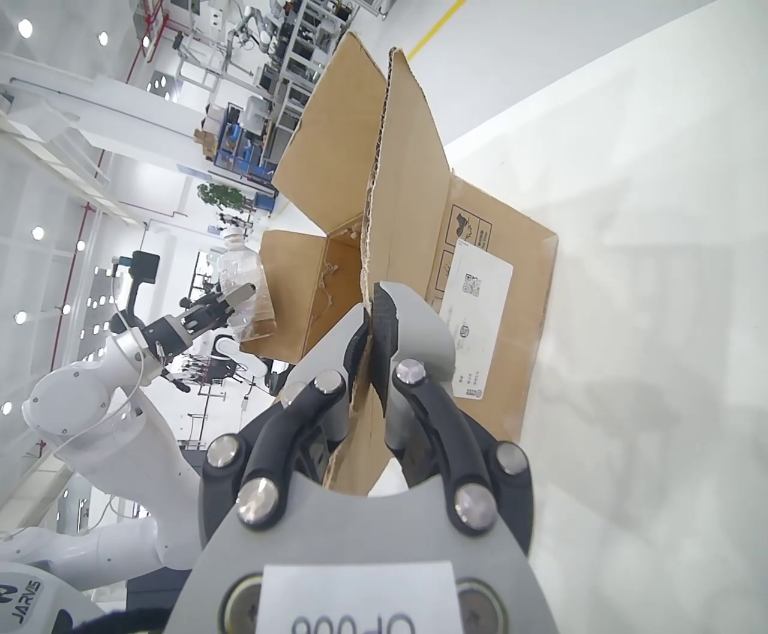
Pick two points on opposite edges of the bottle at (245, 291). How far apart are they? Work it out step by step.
Real span: about 19.0 cm
Endpoints: (231, 228), (256, 338)
Span in pixels = sqrt((256 - 231)^2 + (338 - 228)^2) = 113 px
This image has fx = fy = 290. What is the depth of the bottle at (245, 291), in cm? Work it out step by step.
Distance = focal length * real span / span in pixels = 290 * 19.0 / 113 = 48.8 cm
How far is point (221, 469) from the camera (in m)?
0.065
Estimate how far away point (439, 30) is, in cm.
179.4
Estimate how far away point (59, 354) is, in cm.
622.4
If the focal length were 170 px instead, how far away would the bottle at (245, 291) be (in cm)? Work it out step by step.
Distance = focal length * real span / span in pixels = 170 * 19.0 / 113 = 28.6 cm
